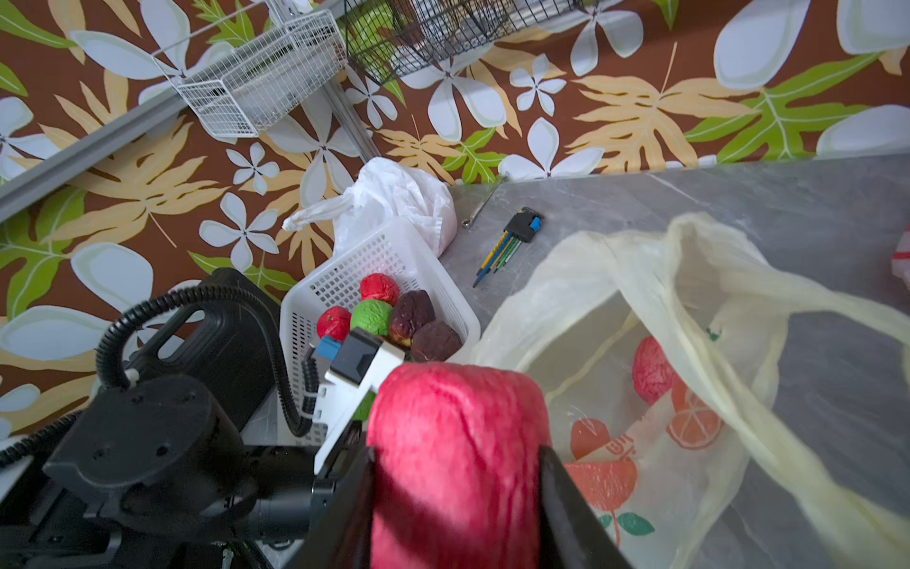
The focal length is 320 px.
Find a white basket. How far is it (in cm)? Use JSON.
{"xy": [248, 89], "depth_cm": 49.6}
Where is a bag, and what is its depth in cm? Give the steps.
Pixel: (393, 190)
Opposite edges: (314, 204), (454, 208)
Span in the image = sqrt((454 - 314)^2 + (208 - 204)^2) = 140 px
Physical span ≈ 24.8 cm
Depth = focal length * physical span / span in the image = 320 * 24.8 / 140 = 56.7 cm
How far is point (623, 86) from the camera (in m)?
0.504
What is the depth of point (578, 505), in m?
0.064
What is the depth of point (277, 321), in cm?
58.0
